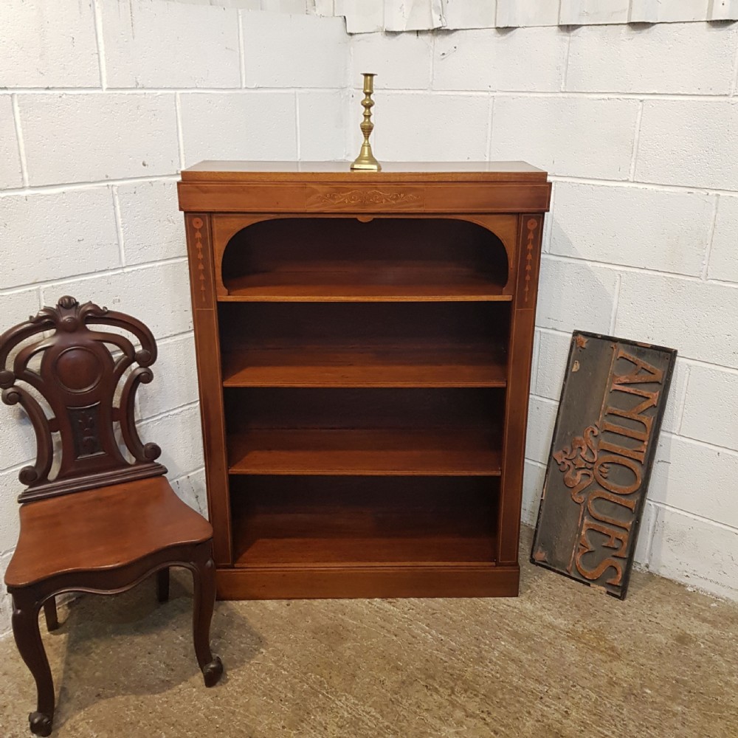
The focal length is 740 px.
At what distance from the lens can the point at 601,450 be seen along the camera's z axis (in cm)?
222

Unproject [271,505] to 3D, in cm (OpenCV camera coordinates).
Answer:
(-32, 44, 240)

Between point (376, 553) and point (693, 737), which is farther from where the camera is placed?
point (376, 553)

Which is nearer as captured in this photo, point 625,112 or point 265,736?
point 265,736

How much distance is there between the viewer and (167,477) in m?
2.27

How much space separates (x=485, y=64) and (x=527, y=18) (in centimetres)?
18

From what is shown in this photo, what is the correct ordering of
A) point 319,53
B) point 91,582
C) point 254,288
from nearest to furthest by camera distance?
point 91,582
point 254,288
point 319,53

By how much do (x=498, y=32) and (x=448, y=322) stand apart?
0.86 m

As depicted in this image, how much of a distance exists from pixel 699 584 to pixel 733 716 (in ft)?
1.69

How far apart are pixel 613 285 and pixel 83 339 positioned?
147cm

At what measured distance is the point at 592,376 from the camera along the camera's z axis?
223 centimetres

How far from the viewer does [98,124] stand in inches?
74.0

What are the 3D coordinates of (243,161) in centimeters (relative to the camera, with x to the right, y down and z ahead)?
(-35, -58, 205)

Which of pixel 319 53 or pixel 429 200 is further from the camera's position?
pixel 319 53

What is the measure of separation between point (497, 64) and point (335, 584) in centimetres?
160

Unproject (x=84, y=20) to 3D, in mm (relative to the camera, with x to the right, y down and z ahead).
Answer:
(-695, -852, 1802)

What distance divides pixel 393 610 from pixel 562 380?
88 cm

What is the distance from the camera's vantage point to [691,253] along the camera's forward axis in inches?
78.5

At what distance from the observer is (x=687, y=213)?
197cm

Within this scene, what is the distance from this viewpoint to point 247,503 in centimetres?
238

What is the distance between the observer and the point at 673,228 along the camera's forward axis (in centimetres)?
201

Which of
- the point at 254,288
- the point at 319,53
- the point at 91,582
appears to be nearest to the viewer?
the point at 91,582

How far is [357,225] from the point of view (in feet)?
7.06
